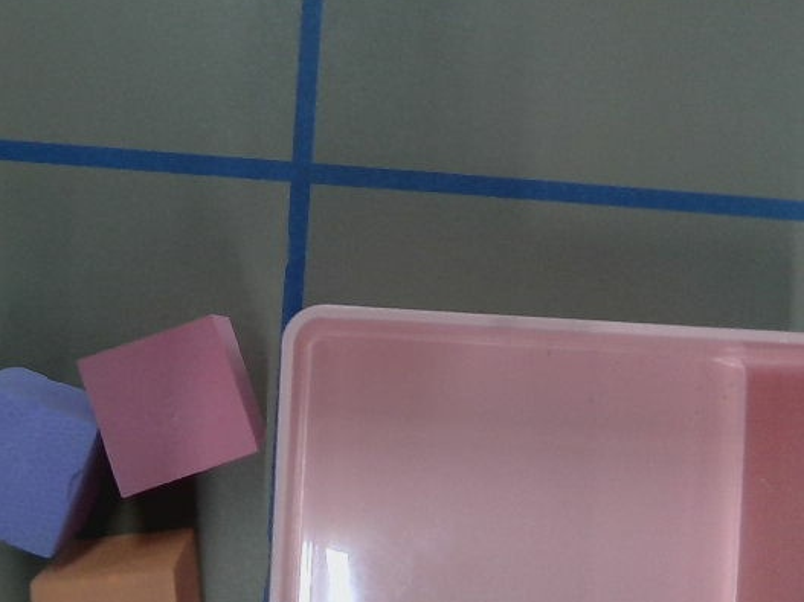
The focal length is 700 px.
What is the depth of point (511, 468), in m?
0.352
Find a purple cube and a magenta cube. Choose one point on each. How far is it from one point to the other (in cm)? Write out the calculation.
Purple cube: pixel (12, 479), depth: about 29.2 cm
Magenta cube: pixel (171, 397), depth: about 29.4 cm
Offset across the image: about 7.4 cm
Depth offset = 29.4 - 29.2 = 0.2 cm
Distance = sqrt(offset across the image^2 + depth offset^2) = sqrt(7.4^2 + 0.2^2) = 7.4 cm
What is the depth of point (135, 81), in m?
0.351
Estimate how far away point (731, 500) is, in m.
0.354
